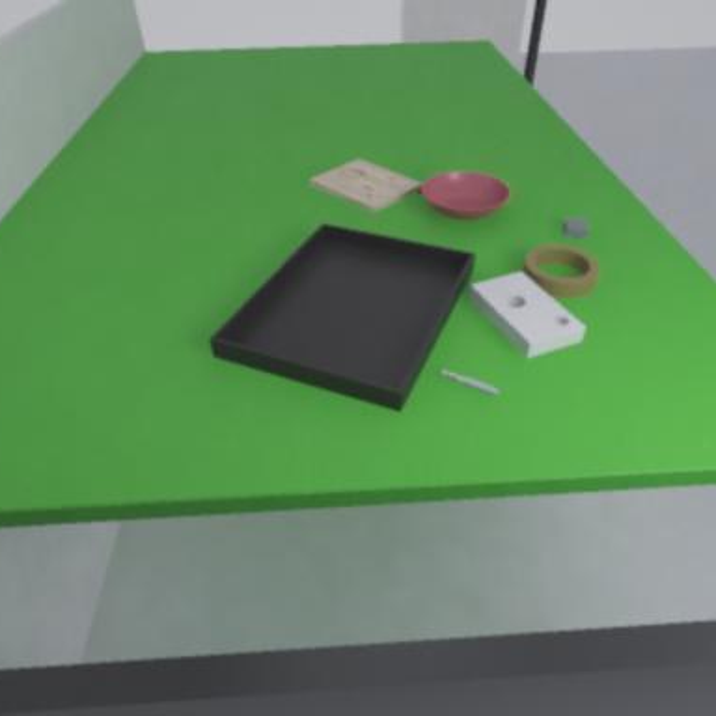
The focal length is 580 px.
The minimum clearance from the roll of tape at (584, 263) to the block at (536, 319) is 1.2cm.
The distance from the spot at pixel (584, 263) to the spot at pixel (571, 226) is 10.5cm.
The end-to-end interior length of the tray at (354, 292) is 30.1cm.
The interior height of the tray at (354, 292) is 2.4cm.
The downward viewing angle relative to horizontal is 41 degrees.
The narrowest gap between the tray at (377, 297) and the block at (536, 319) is 1.3cm.
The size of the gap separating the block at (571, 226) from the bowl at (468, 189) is 9.4cm.
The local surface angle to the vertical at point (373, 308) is 90 degrees.
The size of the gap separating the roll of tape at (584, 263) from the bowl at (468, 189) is 11.4cm.
